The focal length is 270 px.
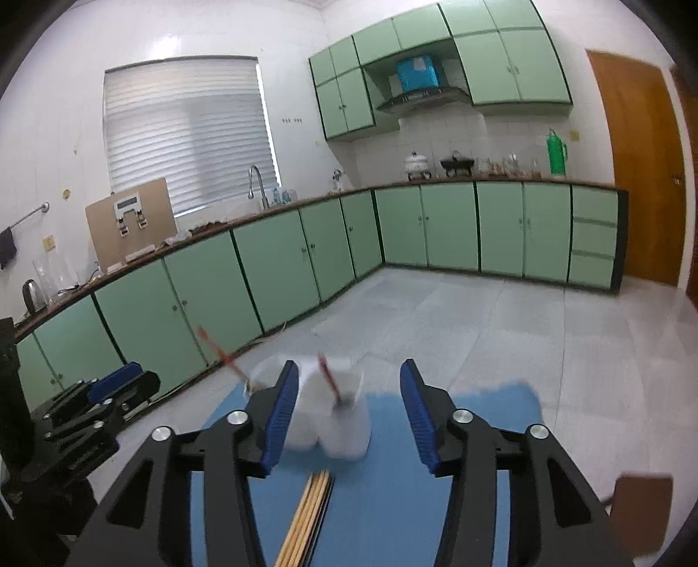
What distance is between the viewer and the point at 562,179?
4.011ft

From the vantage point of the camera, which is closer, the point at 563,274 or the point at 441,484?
the point at 441,484

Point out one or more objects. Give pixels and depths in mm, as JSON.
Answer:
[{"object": "white two-cup holder", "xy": [344, 428], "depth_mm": 285}, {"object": "blue mat", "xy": [384, 501], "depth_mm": 253}]

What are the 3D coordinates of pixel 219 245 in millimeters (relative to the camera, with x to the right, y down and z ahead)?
(-724, -284, 1361)

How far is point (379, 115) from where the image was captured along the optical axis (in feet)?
6.79

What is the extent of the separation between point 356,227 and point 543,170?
5.576ft

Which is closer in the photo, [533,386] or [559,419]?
[559,419]

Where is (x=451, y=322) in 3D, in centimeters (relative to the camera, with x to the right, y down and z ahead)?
(60.2, 15.0, 148.9)

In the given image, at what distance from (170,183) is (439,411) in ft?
6.89

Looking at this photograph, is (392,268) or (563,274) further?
(392,268)

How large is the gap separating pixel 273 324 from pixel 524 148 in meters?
2.46

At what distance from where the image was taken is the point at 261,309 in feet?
5.33

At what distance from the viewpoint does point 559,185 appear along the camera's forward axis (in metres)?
1.25

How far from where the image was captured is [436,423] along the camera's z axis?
0.08 metres

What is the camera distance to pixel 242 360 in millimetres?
1502

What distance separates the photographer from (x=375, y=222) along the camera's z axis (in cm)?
238.8

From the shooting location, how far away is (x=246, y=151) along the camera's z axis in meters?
1.88

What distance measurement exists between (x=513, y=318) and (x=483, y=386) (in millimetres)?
614
